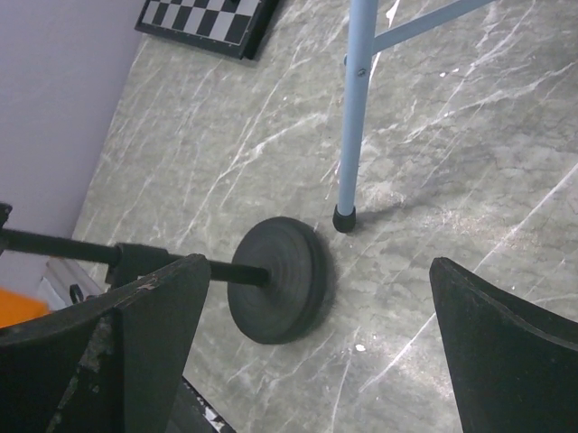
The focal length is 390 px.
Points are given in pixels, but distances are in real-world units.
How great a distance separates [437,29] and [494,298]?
0.290 m

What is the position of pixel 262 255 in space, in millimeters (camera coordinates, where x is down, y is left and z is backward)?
(36, 23, -365)

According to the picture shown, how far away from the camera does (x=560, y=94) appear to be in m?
0.240

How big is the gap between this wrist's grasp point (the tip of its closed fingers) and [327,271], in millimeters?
194

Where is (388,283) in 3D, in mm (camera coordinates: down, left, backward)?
(52, -78, -298)

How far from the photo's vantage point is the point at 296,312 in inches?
12.87

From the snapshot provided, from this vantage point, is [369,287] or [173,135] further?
[173,135]

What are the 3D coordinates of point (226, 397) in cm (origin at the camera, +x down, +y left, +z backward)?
(17.8, 6.1, -39.3)

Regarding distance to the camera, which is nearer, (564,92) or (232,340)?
(564,92)

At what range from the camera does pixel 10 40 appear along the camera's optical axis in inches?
24.20

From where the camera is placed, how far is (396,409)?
10.83 inches

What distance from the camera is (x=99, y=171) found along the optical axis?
0.694m

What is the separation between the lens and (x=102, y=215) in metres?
0.654

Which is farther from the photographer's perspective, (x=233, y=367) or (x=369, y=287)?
(x=233, y=367)

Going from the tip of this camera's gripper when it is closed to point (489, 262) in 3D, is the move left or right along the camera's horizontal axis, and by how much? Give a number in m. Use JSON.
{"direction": "right", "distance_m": 0.124}

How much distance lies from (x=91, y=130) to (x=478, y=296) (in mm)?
753

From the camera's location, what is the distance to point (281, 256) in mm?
351

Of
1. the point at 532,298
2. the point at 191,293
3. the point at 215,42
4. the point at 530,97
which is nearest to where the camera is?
the point at 191,293

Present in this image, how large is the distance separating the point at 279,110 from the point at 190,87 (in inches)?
7.56

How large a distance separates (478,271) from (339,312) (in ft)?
0.390

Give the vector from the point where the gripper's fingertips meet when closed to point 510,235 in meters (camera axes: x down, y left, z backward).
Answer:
(-0.005, -0.136, -0.096)

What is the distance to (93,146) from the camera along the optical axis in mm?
727

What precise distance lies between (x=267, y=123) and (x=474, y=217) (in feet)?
0.817

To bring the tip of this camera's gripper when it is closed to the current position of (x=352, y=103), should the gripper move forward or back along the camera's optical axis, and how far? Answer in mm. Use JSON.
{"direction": "forward", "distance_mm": 69}

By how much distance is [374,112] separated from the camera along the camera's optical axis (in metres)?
0.339

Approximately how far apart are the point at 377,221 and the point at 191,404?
0.283 metres

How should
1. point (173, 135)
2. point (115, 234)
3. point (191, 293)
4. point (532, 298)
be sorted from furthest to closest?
point (115, 234), point (173, 135), point (532, 298), point (191, 293)
